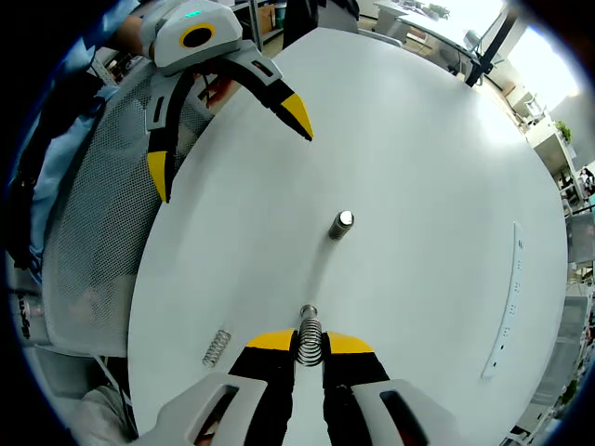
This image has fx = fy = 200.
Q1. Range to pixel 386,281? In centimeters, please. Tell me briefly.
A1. Roughly 20.1 centimeters from the viewpoint.

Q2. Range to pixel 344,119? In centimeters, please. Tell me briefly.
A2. Roughly 24.3 centimeters from the viewpoint.

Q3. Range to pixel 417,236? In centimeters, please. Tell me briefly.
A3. Roughly 21.1 centimeters from the viewpoint.

